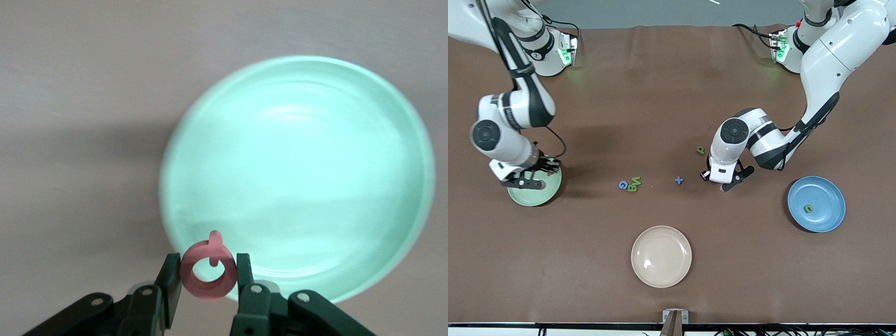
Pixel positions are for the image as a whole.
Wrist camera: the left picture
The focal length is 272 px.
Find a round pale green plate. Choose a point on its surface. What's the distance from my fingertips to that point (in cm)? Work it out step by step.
Where the fingertips would meet: at (208, 267), depth ≈ 16.4 cm
Round pale green plate: at (301, 175), depth ≈ 21.9 cm
Ahead = object depth - fingertip depth = 21.9 - 16.4 = 5.5 cm
Right of the fingertips ≈ 7.2 cm
Down from the fingertips ≈ -5.5 cm
Distance = √(ahead² + right² + down²) = √(5.5² + 7.2² + (-5.5)²) = 10.6 cm
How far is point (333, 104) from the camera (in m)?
0.206
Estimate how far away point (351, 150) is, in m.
0.215
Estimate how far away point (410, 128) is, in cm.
19.6
